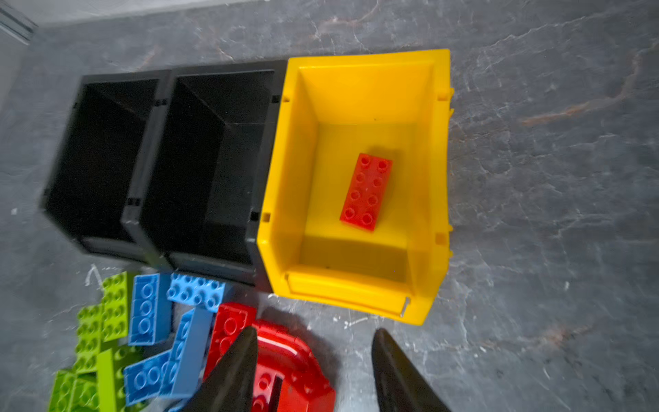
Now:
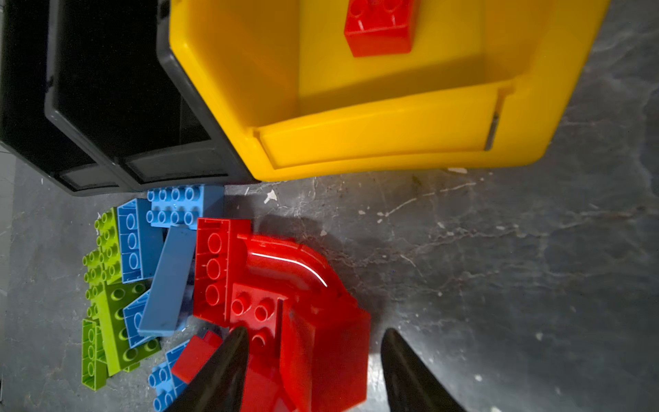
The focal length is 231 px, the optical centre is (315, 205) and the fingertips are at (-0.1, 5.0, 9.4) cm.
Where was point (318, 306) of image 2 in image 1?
[309, 387]
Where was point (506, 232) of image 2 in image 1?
[409, 348]
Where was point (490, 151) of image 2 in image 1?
[401, 317]
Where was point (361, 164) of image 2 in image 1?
[340, 304]
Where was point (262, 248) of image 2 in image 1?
[268, 335]
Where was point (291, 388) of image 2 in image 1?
out of view
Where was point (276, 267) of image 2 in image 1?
[274, 349]
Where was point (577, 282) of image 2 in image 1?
[436, 379]
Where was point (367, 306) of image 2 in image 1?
[332, 382]
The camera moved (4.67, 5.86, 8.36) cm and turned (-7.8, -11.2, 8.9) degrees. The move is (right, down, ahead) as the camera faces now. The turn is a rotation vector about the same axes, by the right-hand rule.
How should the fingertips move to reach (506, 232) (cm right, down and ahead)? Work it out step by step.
Same point in image 1: (409, 348)
Lens distortion: small, but non-square pixels can throw off triangulation
Depth by eye ≈ 10.2 cm
Right of the camera = (x - centre x) * depth / focal length = (506 - 315) * 10.2 / 231 = 8.4 cm
Down from the camera = (y - centre y) * depth / focal length = (232 - 205) * 10.2 / 231 = 1.2 cm
From the fingertips = (right, down, depth) - fingertips = (8.4, 1.2, 10.2) - (-0.1, 5.0, 9.4) = (8.5, -3.8, 0.8) cm
Between the fingers? no
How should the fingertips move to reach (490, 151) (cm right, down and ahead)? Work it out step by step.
Same point in image 1: (401, 317)
Lens distortion: small, but non-square pixels can throw off triangulation
Depth by eye ≈ 7.8 cm
Right of the camera ≈ 6.0 cm
Down from the camera ≈ -1.7 cm
From the fingertips = (right, down, depth) - fingertips = (6.0, -1.7, 7.8) - (-0.1, 5.0, 9.4) = (6.1, -6.7, -1.6) cm
Between the fingers? no
